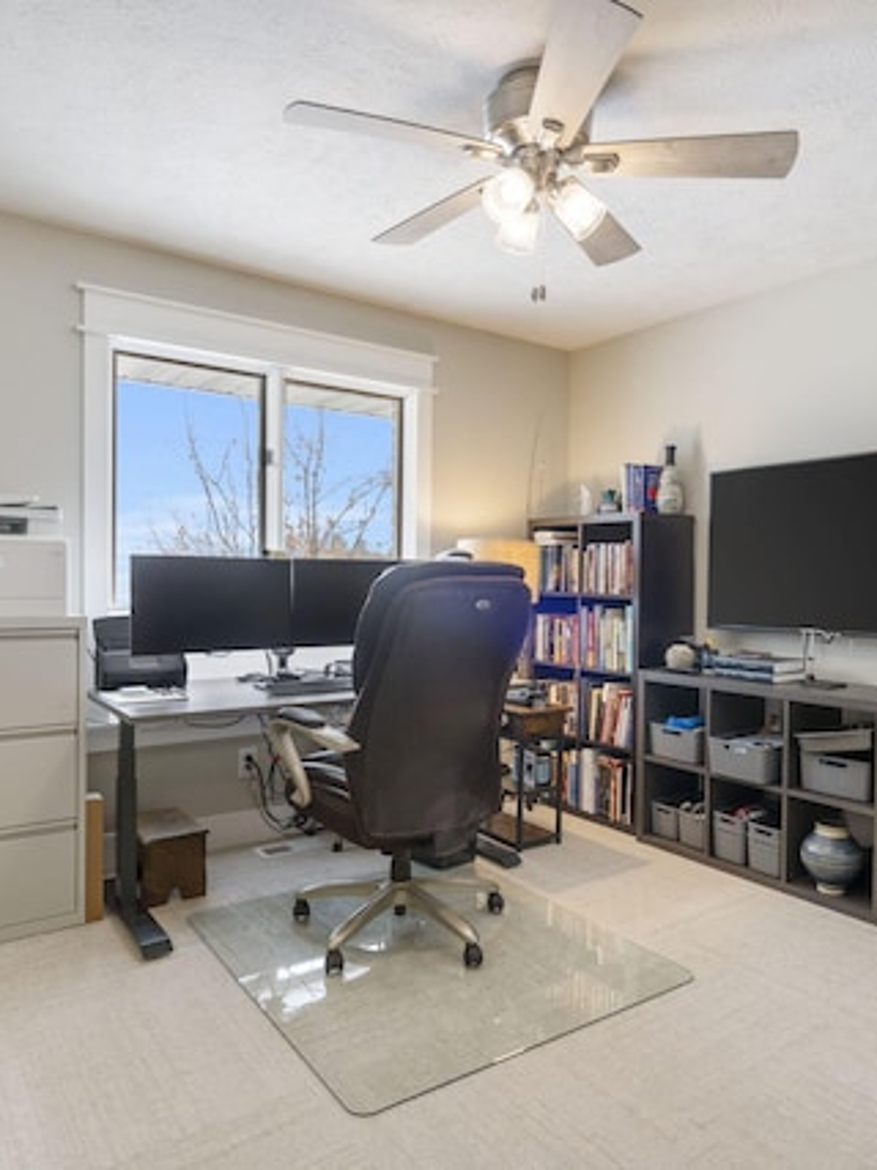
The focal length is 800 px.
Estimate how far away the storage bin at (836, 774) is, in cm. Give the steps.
Edge pixels: (799, 772), (873, 780)
Actual span ≈ 26.4 cm
Apparent span = √((873 - 799)² + (780 - 772)²) = 74 px
Depth = focal length · actual span / apparent span = 800 · 26.4 / 74 = 285.4 cm
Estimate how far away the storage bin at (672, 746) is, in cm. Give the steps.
Edge pixels: (647, 738), (702, 749)
Actual span ≈ 23.9 cm
Apparent span = √((702 - 647)² + (749 - 738)²) = 56 px
Depth = focal length · actual span / apparent span = 800 · 23.9 / 56 = 341.4 cm
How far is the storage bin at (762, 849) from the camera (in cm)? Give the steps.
Edge pixels: (765, 823), (765, 876)
Actual span ≈ 20.4 cm
Apparent span = 876 - 823 = 53 px
Depth = focal length · actual span / apparent span = 800 · 20.4 / 53 = 307.9 cm
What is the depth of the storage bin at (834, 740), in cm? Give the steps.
Edge pixels: (797, 742), (873, 739)
Actual span ≈ 27.4 cm
Apparent span = √((873 - 797)² + (742 - 739)²) = 76 px
Depth = focal length · actual span / apparent span = 800 · 27.4 / 76 = 288.4 cm
